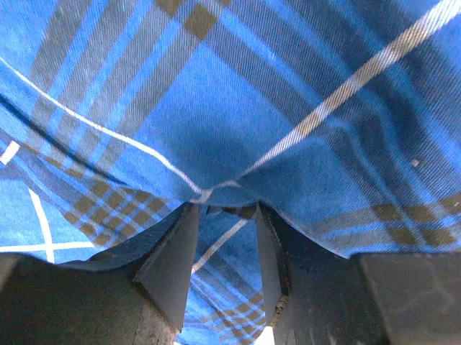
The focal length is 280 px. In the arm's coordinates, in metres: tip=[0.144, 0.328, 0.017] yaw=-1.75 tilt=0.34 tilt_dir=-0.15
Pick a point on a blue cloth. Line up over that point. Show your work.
Blue cloth: at (315, 109)
Going straight down, the gripper lands at: (226, 206)
Gap right in the picture ~ 0.033 m
Gap up in the picture ~ 0.061 m
Picture right, in the arm's axes = (cos(yaw), sin(yaw)) = (cos(-1.75), sin(-1.75)) = (-0.178, -0.984)
Picture up, in the arm's axes = (-sin(yaw), cos(yaw)) = (0.984, -0.178)
Move = gap right * picture right + gap up * picture up = 0.033 * (-0.178, -0.984) + 0.061 * (0.984, -0.178) = (0.054, -0.043) m
Goal = tip + move = (0.144, 0.328) + (0.054, -0.043) = (0.198, 0.285) m
Distance to move = sqrt(0.054**2 + (-0.043)**2) = 0.069 m
Lined up before moving (within 0.02 m)? 0.069 >= 0.02, so no
